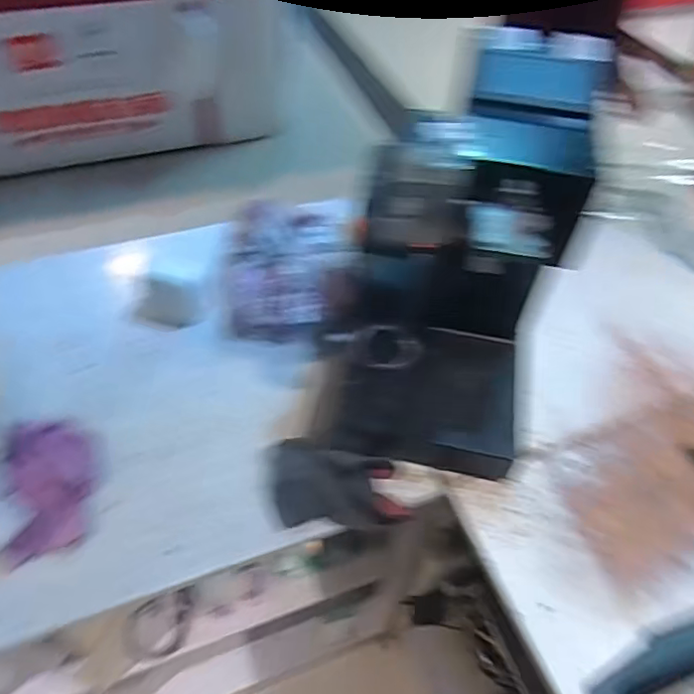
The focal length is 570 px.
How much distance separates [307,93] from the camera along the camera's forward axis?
251.1 cm

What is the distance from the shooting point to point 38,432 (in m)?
0.722

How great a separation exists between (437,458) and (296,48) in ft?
7.072

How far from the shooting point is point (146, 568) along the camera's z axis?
670 millimetres

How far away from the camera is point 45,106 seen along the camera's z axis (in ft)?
7.011

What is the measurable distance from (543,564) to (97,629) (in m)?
0.689

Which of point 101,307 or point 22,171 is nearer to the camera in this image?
point 101,307

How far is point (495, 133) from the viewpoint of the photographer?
569 millimetres

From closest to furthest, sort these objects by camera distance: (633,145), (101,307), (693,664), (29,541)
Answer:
(693,664), (29,541), (101,307), (633,145)

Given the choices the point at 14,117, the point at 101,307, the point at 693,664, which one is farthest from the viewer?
the point at 14,117

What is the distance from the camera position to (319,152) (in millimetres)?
2684

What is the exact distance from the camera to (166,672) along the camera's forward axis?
118.3 centimetres

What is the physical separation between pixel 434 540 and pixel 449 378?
244 millimetres

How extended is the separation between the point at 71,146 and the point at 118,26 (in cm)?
55.6

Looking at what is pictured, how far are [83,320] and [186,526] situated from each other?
356mm

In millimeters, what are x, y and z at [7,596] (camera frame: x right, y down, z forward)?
(-375, 275, 635)

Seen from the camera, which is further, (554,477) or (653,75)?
(653,75)

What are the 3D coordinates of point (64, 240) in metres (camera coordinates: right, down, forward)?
(-1.240, -0.465, 2.522)

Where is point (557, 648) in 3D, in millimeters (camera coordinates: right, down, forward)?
(229, 329, 625)

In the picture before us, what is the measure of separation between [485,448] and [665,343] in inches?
15.37

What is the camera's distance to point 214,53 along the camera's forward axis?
7.107 feet

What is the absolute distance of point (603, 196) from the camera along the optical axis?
1.779m

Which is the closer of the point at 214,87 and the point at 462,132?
the point at 462,132
